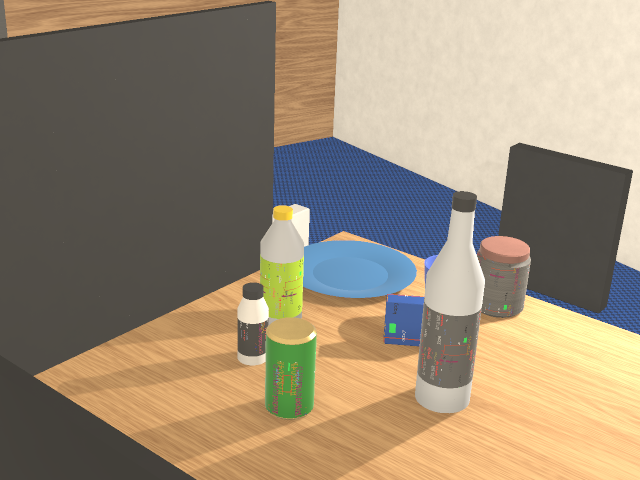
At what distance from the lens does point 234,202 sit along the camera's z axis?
1.751 meters

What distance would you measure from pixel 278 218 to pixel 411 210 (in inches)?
120.52

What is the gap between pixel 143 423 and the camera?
112.5 cm

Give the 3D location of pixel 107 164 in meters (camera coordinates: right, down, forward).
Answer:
(-0.360, -0.128, 1.468)

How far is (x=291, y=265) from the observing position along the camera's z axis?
132.7cm

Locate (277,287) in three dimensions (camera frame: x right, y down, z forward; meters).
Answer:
(-0.066, 0.073, 1.338)

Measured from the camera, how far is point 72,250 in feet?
4.795

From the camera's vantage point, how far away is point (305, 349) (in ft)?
3.618

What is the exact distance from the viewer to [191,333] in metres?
1.339

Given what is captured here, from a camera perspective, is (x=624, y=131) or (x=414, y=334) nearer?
(x=414, y=334)

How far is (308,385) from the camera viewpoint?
1.131 meters

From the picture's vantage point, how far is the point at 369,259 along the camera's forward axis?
1598 mm

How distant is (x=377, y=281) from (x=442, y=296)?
0.417 metres

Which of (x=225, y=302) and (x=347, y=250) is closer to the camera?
(x=225, y=302)

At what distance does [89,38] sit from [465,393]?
794 mm

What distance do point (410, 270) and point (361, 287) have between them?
104 millimetres

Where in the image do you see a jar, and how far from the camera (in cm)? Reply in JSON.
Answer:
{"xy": [504, 275], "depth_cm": 138.5}

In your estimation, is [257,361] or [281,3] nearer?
[257,361]
